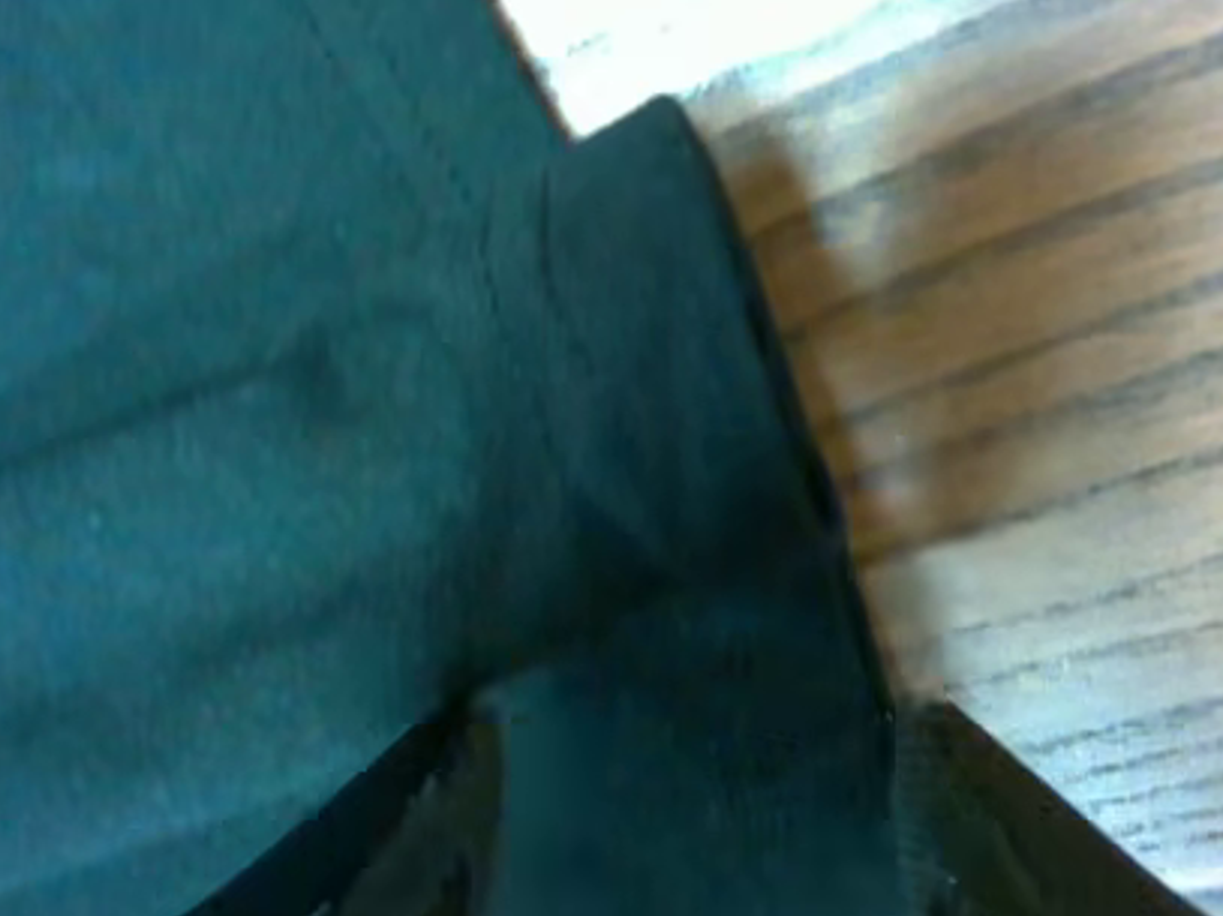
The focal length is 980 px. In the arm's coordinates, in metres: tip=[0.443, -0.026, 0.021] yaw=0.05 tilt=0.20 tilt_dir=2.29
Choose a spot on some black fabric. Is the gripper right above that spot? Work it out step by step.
Black fabric: at (271, 409)
Where the gripper would land: (719, 628)
Offset right in the image ≈ -0.056 m
Offset up in the image ≈ 0.025 m
Image right, in the arm's axes = (cos(yaw), sin(yaw)) = (cos(0.05), sin(0.05)) = (0.999, 0.050)
Image up, in the arm's axes = (-sin(yaw), cos(yaw)) = (-0.050, 0.999)
Move = offset right · image right + offset up · image up = -0.056 · (0.999, 0.050) + 0.025 · (-0.050, 0.999) = (-0.057, 0.022) m
Target = tip + move = (0.443, -0.026) + (-0.057, 0.022) = (0.386, -0.004) m
Distance to move = √((-0.057)² + 0.022²) = 0.061 m
Lined up (within 0.02 m)? 0.061 ≥ 0.02, so no
